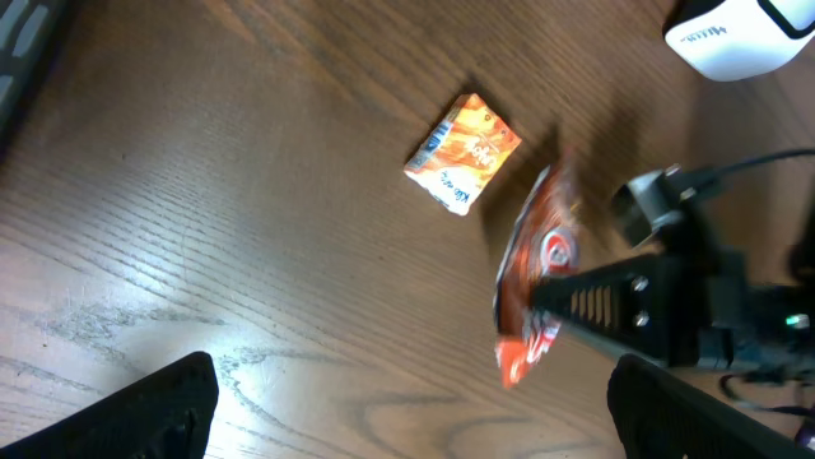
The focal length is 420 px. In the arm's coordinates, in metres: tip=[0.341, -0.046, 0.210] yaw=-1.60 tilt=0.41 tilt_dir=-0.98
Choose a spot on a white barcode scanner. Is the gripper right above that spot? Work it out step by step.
White barcode scanner: at (736, 37)
Spot straight below the gripper: (306, 212)
Gap right in the image ≈ 0.326 m
Gap up in the image ≈ 0.134 m
Image right, in the arm's axes = (cos(yaw), sin(yaw)) = (cos(-1.60), sin(-1.60)) = (-0.029, -1.000)
Image up, in the arm's axes = (-sin(yaw), cos(yaw)) = (1.000, -0.029)
Move = gap right × image right + gap up × image up = 0.326 × (-0.029, -1.000) + 0.134 × (1.000, -0.029) = (0.125, -0.330) m
Goal = tip + move = (0.341, -0.046) + (0.125, -0.330) = (0.466, -0.376) m
Length of the move = √(0.125² + (-0.330)²) = 0.353 m
Lined up (within 0.02 m)? 0.353 ≥ 0.02, so no
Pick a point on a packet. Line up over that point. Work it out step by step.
Packet: at (456, 161)
Spot straight below the gripper: (306, 212)
Gap right in the image ≈ 0.102 m
Gap up in the image ≈ 0.037 m
Image right, in the arm's axes = (cos(yaw), sin(yaw)) = (cos(-1.60), sin(-1.60)) = (-0.029, -1.000)
Image up, in the arm's axes = (-sin(yaw), cos(yaw)) = (1.000, -0.029)
Move = gap right × image right + gap up × image up = 0.102 × (-0.029, -1.000) + 0.037 × (1.000, -0.029) = (0.034, -0.103) m
Goal = tip + move = (0.341, -0.046) + (0.034, -0.103) = (0.375, -0.149) m
Length of the move = √(0.034² + (-0.103)²) = 0.108 m
Lined up to begin with (within 0.02 m)? 0.108 ≥ 0.02, so no
